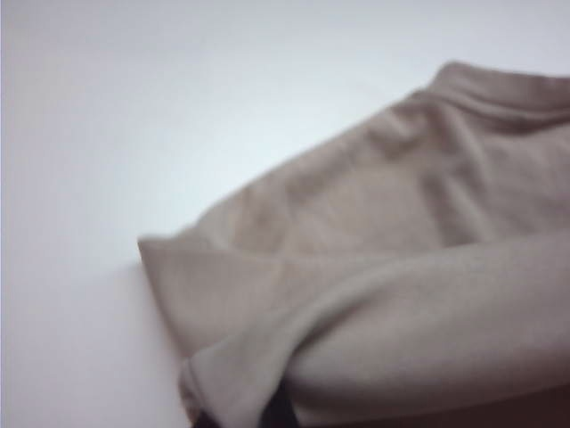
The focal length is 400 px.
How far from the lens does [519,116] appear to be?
10.09 inches

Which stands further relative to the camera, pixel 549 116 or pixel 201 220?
pixel 549 116

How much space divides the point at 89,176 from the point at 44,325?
78 mm

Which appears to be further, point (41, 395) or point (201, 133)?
point (201, 133)

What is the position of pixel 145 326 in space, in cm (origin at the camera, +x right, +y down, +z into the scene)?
(-7.1, 5.4, 19.5)

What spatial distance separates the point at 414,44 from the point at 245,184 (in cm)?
15.6

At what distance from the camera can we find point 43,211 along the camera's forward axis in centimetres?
20.9

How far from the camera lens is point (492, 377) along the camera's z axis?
18.3 cm

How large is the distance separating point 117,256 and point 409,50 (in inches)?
8.80

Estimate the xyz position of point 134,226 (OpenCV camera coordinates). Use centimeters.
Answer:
(-8.2, 0.6, 21.1)

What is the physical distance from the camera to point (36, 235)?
0.669 feet

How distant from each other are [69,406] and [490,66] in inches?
12.28

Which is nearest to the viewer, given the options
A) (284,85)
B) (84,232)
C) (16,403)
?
(16,403)

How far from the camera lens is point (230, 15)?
26.7 cm

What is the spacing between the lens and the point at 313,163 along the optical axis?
0.749 feet

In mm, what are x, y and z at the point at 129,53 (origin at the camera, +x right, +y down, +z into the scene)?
(-100, -99, 248)

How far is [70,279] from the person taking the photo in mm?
199

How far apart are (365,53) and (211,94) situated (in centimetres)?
10.6

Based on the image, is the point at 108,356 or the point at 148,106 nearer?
the point at 108,356

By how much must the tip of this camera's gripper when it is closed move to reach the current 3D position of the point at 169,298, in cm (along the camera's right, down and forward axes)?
(-5.0, 0.2, 10.2)

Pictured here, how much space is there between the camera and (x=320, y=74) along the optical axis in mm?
259

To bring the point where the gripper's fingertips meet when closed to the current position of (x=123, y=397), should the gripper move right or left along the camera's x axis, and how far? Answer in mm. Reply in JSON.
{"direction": "left", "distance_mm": 67}

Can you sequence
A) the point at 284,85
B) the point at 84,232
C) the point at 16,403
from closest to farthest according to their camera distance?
the point at 16,403 → the point at 84,232 → the point at 284,85

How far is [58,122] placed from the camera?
227 millimetres

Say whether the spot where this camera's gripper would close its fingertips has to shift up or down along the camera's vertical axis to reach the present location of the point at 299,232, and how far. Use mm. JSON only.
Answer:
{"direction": "up", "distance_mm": 29}

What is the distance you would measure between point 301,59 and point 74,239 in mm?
171

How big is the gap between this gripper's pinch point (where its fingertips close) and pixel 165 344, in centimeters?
11.3
